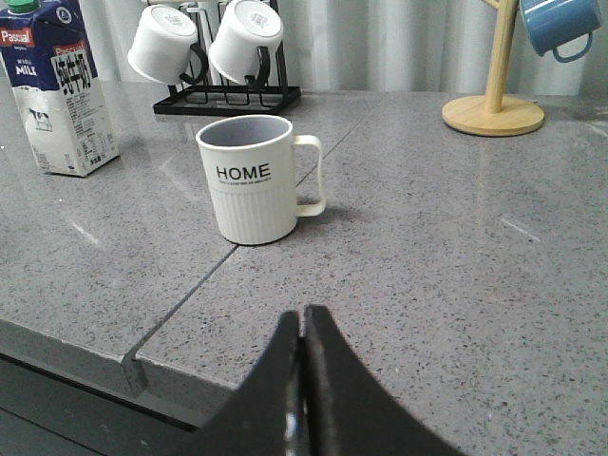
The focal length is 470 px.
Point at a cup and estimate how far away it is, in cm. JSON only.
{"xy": [248, 156], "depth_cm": 37.2}
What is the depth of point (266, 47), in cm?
64.4
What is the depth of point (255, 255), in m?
0.408
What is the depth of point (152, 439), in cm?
32.8
